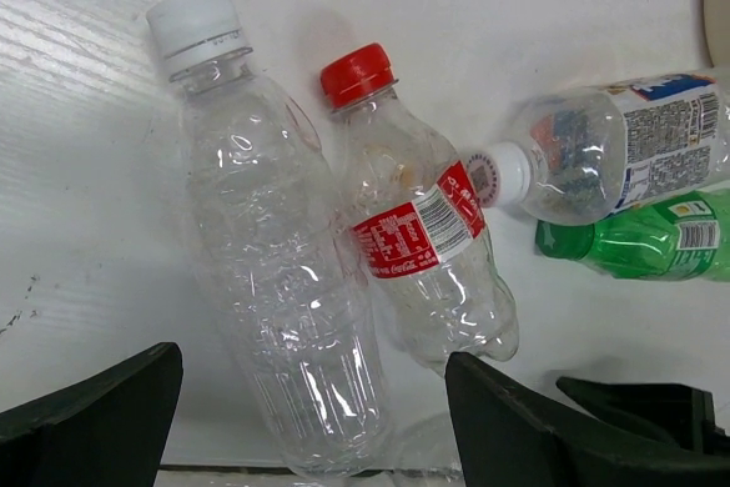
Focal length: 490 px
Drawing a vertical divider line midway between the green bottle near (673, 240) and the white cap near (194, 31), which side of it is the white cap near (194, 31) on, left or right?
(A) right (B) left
(B) left
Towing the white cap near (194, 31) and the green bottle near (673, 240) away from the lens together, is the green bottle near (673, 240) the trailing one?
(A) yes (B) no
(B) no
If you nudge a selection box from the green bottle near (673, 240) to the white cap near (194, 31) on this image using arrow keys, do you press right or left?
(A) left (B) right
(A) left
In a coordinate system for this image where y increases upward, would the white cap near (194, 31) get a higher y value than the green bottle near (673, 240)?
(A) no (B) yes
(B) yes
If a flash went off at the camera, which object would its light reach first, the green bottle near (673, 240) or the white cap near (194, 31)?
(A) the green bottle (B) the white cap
(B) the white cap
